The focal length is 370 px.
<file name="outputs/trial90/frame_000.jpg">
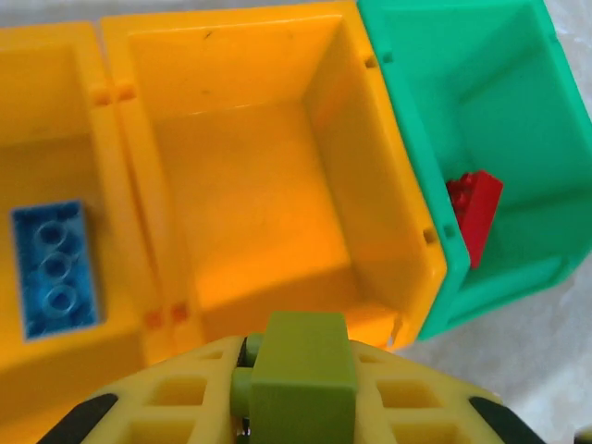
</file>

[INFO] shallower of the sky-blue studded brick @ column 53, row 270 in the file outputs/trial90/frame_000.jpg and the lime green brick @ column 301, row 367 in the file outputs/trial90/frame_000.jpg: lime green brick
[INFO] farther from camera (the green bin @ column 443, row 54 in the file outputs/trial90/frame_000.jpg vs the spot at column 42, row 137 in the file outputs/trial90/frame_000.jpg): green bin @ column 443, row 54 in the file outputs/trial90/frame_000.jpg
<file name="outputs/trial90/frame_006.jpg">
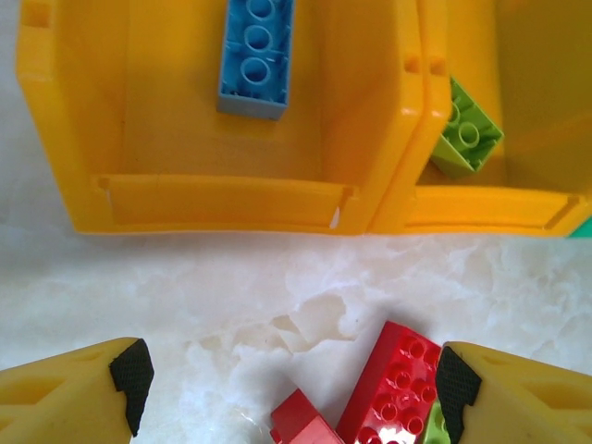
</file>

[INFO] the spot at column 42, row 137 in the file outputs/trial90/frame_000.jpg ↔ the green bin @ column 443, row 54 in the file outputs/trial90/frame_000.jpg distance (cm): 25.2
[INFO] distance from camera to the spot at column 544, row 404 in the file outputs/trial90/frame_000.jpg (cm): 25.4
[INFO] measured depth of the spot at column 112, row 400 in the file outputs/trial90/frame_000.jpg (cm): 6.1
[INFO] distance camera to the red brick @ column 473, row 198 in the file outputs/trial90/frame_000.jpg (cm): 22.9
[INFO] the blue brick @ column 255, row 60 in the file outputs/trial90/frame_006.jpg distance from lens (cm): 16.7
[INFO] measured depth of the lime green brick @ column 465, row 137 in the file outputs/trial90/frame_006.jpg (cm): 20.0
